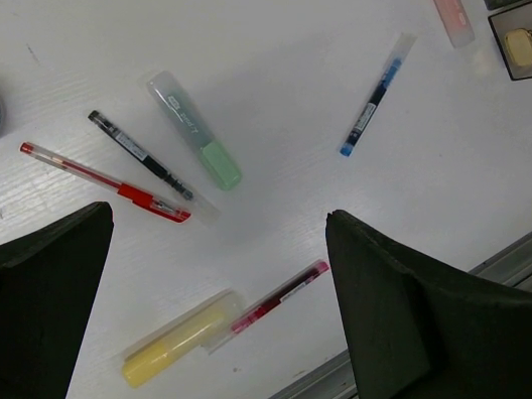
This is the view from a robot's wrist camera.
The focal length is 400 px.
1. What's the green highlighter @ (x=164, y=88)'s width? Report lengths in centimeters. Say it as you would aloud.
two centimetres
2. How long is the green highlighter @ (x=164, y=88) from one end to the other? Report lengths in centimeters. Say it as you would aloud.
twelve centimetres
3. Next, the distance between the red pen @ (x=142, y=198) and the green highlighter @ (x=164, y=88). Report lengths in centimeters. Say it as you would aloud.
ten centimetres
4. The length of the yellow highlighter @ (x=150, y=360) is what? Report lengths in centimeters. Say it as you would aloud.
twelve centimetres
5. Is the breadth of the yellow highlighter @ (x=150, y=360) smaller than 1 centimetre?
no
